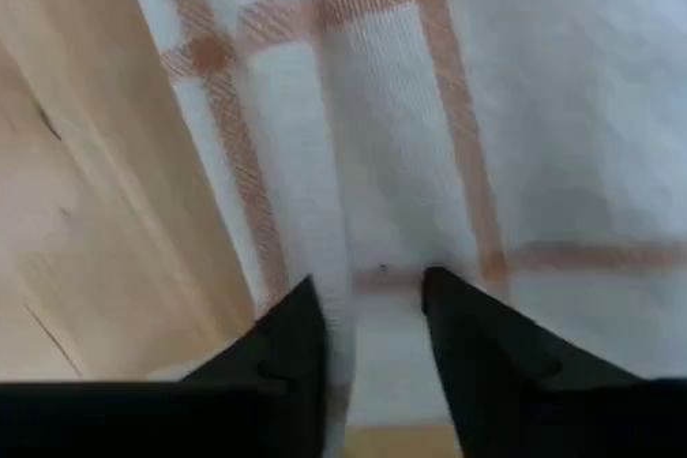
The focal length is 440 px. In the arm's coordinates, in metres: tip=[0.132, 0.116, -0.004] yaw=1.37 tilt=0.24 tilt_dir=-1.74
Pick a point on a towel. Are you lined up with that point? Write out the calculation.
Towel: at (365, 274)
Spot straight below the gripper: (385, 288)
Offset right in the picture: about -0.005 m
Offset up in the picture: about 0.003 m
Picture right, in the arm's axes = (cos(yaw), sin(yaw)) = (cos(1.37), sin(1.37)) = (0.199, 0.980)
Picture up, in the arm's axes = (-sin(yaw), cos(yaw)) = (-0.980, 0.199)
Move = offset right * picture right + offset up * picture up = -0.005 * (0.199, 0.980) + 0.003 * (-0.980, 0.199) = (-0.004, -0.004) m
Goal = tip + move = (0.132, 0.116) + (-0.004, -0.004) = (0.128, 0.112) m
Distance to move = sqrt((-0.004)^2 + (-0.004)^2) = 0.006 m
Lined up (within 0.02 m)? 0.006 < 0.02, so yes
